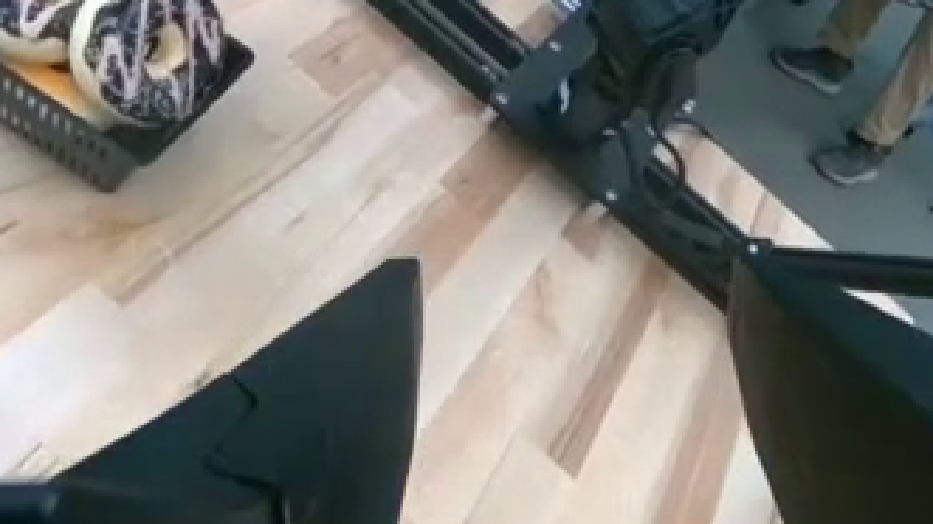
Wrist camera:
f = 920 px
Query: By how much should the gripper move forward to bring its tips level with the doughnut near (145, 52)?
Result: 13.8 in more.
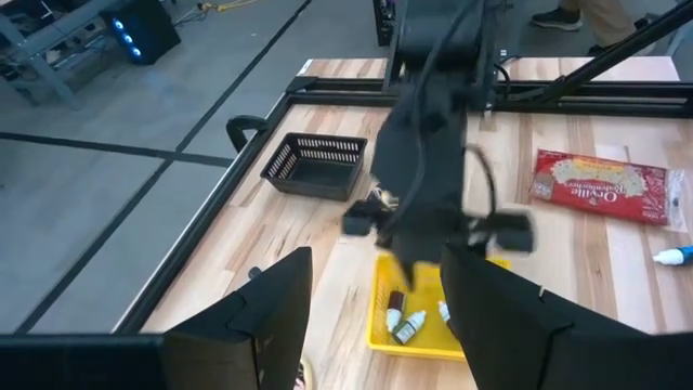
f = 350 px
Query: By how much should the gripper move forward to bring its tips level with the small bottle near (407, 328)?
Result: 9.1 in more.
